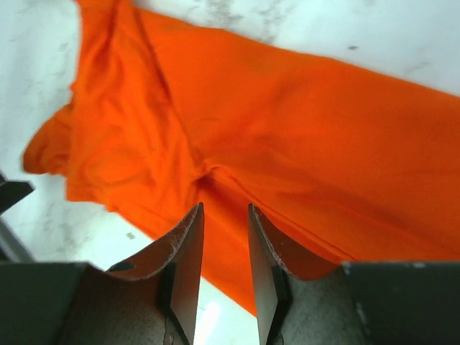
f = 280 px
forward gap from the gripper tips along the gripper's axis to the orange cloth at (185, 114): 10.3 centimetres
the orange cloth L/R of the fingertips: left
